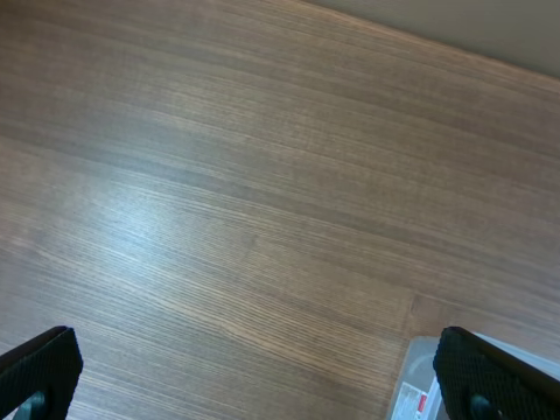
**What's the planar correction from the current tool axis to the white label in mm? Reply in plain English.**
About 139 mm right and 231 mm down.

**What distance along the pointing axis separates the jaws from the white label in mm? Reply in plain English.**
Something like 163 mm.

